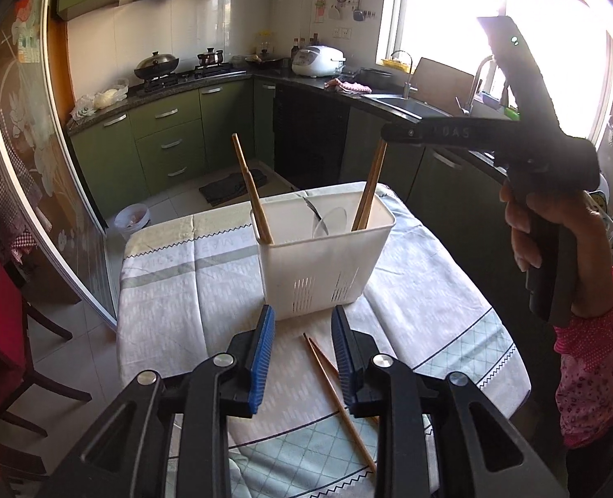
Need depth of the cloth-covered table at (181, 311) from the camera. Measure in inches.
About 13.1 in from the camera.

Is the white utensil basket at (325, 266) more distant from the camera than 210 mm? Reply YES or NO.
YES

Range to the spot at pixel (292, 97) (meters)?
The camera is 1.249 m from the spot at pixel (292, 97).

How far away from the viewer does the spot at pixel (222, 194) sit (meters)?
It's roughly 1.692 m from the lens.

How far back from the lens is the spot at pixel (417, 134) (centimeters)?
Roughly 16.8 cm from the viewpoint.

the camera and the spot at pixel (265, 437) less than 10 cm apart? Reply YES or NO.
NO

